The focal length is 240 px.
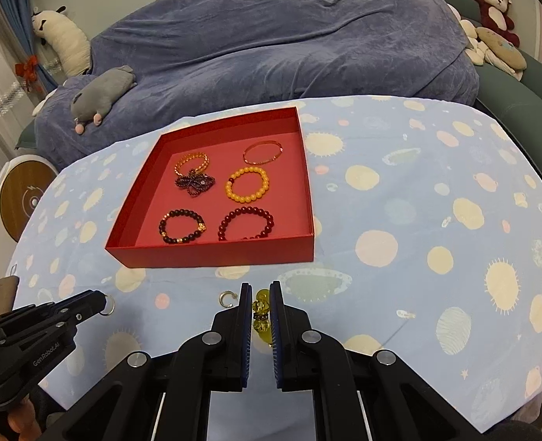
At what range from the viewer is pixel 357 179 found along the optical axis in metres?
0.301

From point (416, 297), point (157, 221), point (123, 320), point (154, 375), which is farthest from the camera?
point (157, 221)

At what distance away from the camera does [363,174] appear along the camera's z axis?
11.99 inches

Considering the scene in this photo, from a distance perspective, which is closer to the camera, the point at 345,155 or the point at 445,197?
the point at 445,197

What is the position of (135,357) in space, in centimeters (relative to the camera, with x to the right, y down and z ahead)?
(-4.4, 4.4, 6.0)

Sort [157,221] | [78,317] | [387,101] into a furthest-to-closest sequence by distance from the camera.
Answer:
[387,101] → [157,221] → [78,317]

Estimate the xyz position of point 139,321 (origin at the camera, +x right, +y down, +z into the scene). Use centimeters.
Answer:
(-15.0, 11.4, 23.0)

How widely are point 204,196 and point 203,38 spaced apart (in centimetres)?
113.7

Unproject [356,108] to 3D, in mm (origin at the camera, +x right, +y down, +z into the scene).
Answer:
(166, -218, 414)

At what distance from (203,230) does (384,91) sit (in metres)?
0.871

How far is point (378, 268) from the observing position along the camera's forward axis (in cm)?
22.5

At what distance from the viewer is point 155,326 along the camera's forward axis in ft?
0.736

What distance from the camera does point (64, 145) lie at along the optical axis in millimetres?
872

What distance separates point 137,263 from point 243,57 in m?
0.974

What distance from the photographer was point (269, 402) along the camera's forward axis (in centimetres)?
16.6

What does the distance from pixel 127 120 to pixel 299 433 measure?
113.9 cm

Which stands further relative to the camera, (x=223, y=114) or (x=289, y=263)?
(x=223, y=114)

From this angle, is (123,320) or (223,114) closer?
(123,320)

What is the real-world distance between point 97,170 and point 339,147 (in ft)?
1.762

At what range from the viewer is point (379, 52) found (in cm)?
73.9

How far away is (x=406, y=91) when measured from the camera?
0.747 meters

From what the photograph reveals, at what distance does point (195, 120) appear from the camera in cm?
49.0

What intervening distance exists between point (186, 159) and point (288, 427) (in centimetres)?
40.5
